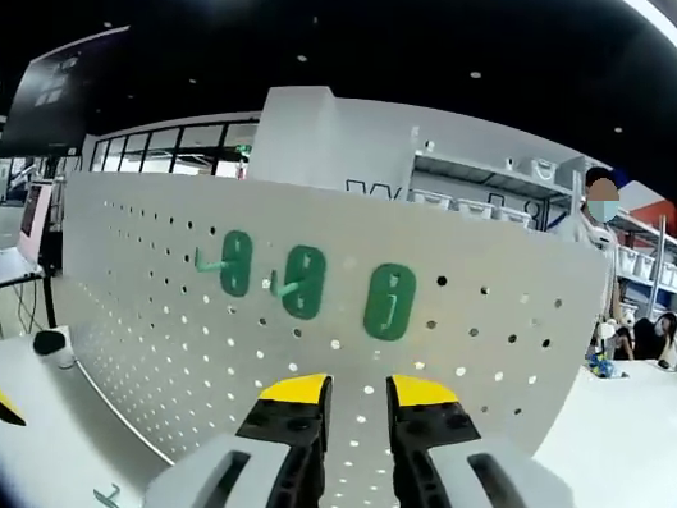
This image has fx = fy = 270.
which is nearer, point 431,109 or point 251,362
Point 251,362.

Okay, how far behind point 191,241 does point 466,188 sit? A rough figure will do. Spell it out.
Seven feet.

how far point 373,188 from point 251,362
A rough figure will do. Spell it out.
Eight feet.

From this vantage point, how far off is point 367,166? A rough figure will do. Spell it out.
Nine feet.

